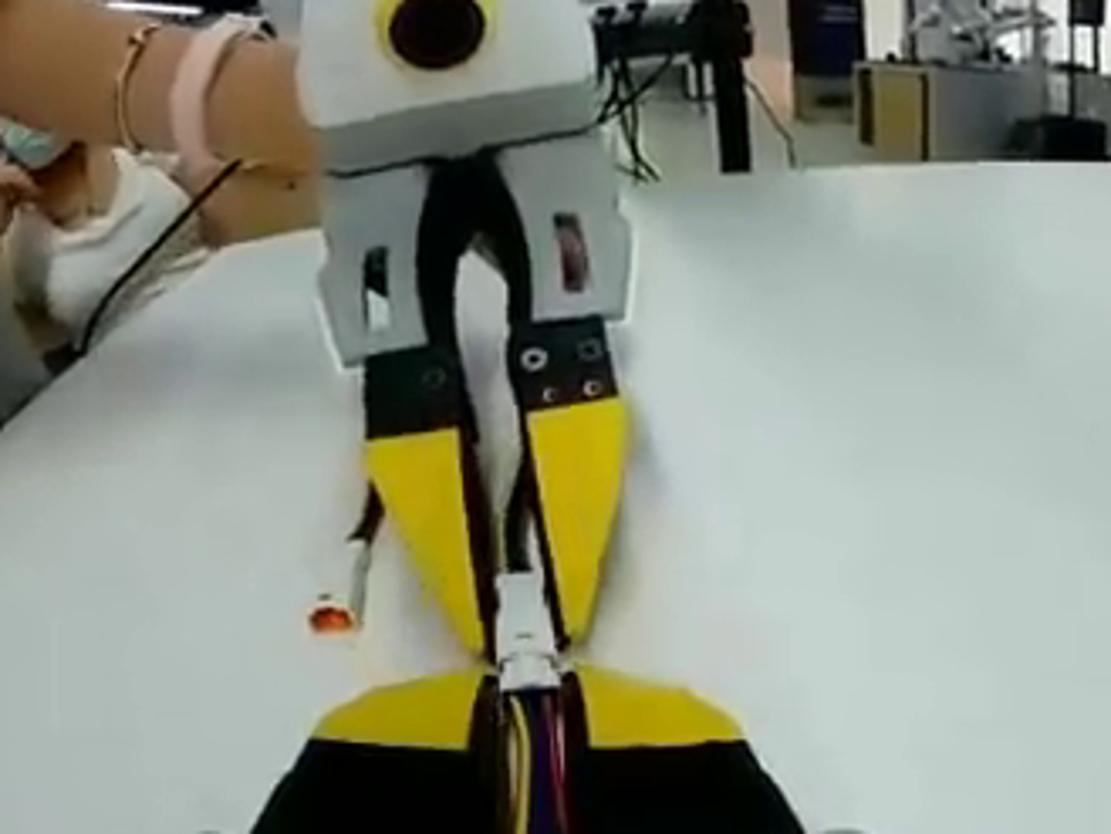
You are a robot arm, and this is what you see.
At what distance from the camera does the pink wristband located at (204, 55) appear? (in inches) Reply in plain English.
Close to 10.3 in.

